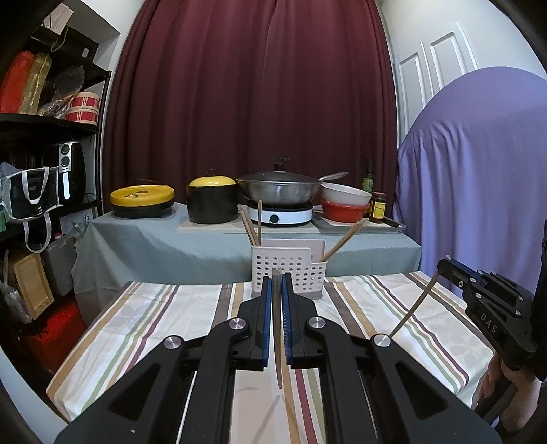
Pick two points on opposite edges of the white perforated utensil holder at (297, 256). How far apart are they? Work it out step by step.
Actual size ≈ 18.0 cm
Edge pixels: (252, 266), (326, 267)
Apparent size = √((326 - 252)² + (267 - 266)²) = 74 px
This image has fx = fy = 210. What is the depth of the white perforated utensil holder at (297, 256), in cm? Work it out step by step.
Depth = focal length · actual size / apparent size = 210 · 18.0 / 74 = 51.1 cm
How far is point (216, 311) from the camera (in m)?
0.451
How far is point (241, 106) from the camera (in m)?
1.003
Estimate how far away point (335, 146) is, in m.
1.095
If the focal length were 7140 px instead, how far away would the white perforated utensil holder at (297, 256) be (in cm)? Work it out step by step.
Depth = focal length · actual size / apparent size = 7140 · 18.0 / 74 = 1736.8 cm
